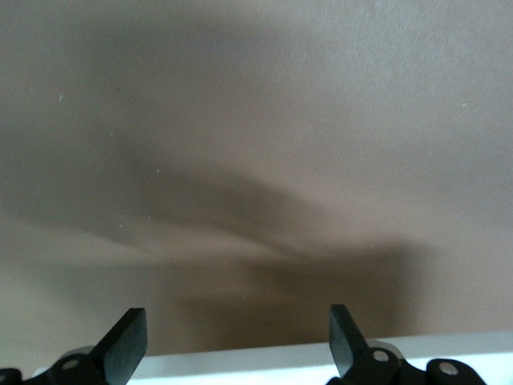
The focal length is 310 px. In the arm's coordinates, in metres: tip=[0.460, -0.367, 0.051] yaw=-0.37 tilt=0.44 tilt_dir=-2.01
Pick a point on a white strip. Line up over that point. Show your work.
White strip: pixel (241, 360)
Spot straight below the gripper: (245, 246)
Error right in the image ≈ 0.002 m
Error up in the image ≈ -0.017 m
Image right, in the arm's axes = (cos(yaw), sin(yaw)) = (cos(-0.37), sin(-0.37)) = (0.932, -0.362)
Image up, in the arm's axes = (-sin(yaw), cos(yaw)) = (0.362, 0.932)
Move = error right * image right + error up * image up = 0.002 * (0.932, -0.362) + (-0.017) * (0.362, 0.932) = (-0.004, -0.017) m
Target = tip + move = (0.460, -0.367) + (-0.004, -0.017) = (0.456, -0.384) m
Distance to move = sqrt((-0.004)^2 + (-0.017)^2) = 0.017 m
Lined up already (within 0.02 m)? 0.017 < 0.02, so yes
